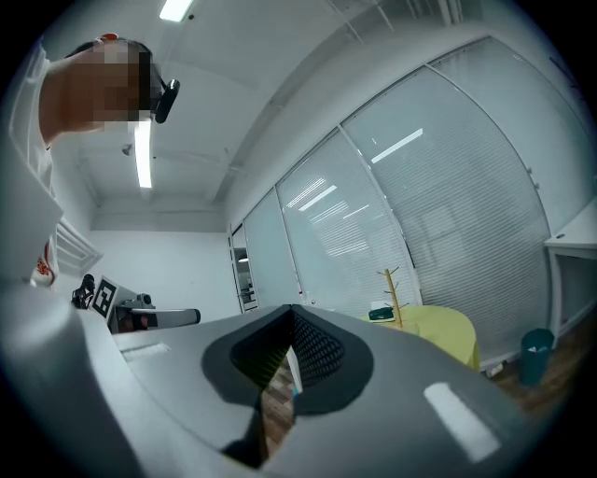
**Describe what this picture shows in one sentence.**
A fisheye view of a white room with frosted glass partitions, a round yellow-green table holding a wooden stand with pegs, a bin on the floor, and a person wearing a headset at the upper left.

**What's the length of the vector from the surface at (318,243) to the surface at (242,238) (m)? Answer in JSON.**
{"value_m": 2.19}

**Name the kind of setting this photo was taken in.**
It is an indoor, office-like room with white walls and glass partitions.

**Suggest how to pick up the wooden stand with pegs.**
Grip its upright post and lift gently.

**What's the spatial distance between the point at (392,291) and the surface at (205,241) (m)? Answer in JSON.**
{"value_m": 3.42}

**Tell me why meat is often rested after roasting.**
So it keeps more of its juices.

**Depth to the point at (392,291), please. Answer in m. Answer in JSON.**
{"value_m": 0.61}

